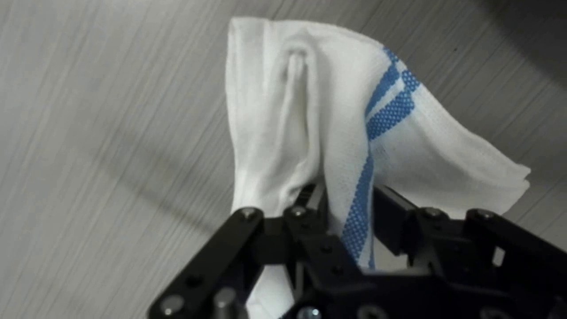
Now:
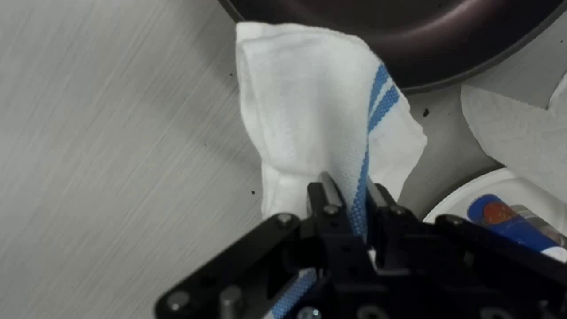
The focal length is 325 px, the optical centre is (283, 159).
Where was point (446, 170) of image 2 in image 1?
out of view
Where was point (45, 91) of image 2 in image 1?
[121, 133]
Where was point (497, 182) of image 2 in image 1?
out of view
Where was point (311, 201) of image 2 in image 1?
moved
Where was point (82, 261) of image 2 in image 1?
out of view
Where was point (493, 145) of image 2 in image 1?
out of view
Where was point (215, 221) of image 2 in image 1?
out of view
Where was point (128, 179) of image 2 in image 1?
hidden
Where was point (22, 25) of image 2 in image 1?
[89, 25]
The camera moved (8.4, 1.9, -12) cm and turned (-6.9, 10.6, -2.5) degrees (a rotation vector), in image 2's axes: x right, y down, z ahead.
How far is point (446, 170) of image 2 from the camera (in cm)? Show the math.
Match in image 1: out of view, so can't triangulate
Depth: about 36.2 cm
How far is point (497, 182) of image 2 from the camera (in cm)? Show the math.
Match in image 1: out of view, so can't triangulate
Depth: about 37.7 cm
